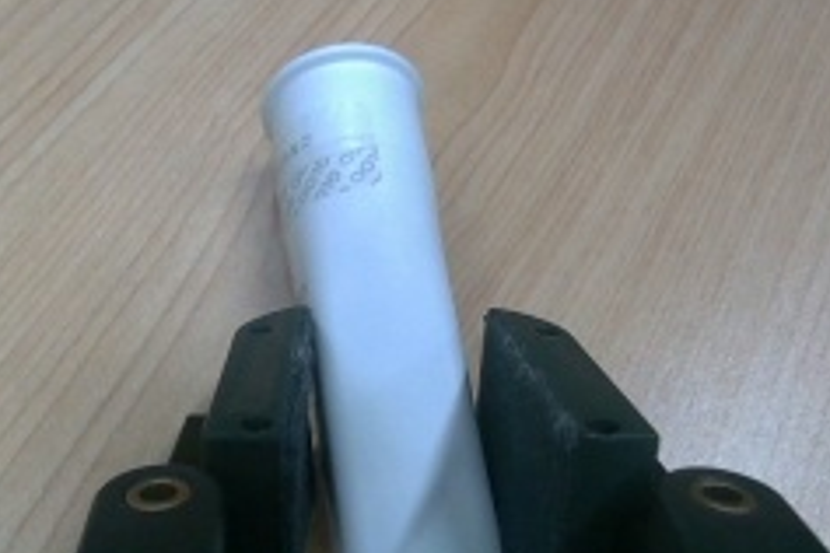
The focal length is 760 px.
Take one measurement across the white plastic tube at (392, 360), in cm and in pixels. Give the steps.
True size ≈ 1.7 cm
Opposite edges: (319, 372), (461, 350)
Size in pixels = √((461 − 319)² + (372 − 350)²) = 144 px
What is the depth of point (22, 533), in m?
0.109
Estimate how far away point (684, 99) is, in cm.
14.5
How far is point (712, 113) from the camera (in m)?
0.143
